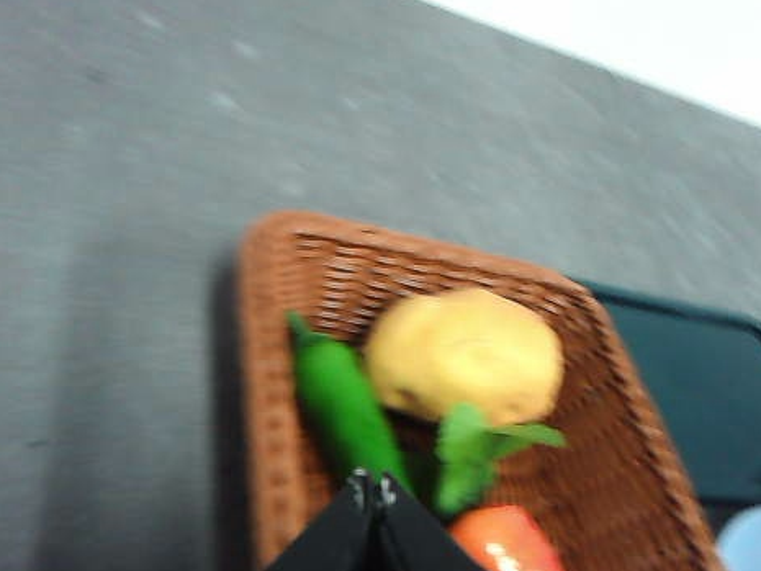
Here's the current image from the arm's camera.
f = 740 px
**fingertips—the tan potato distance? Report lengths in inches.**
~7.2 inches

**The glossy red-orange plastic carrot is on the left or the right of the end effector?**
right

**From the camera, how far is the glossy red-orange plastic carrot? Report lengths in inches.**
~11.0 inches

